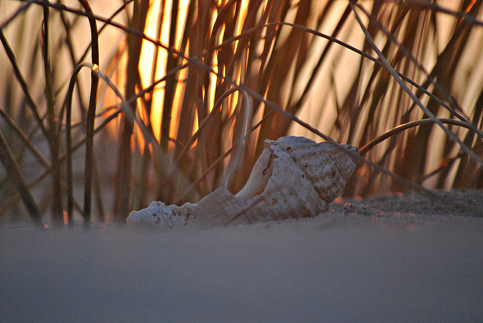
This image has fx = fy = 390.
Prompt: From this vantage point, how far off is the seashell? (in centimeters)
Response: 15.8 cm

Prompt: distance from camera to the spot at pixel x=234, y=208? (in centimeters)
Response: 15.3 cm

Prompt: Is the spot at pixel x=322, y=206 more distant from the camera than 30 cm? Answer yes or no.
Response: no

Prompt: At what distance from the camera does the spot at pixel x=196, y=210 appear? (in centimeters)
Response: 15.4 cm

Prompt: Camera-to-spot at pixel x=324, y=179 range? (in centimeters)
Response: 16.6 cm

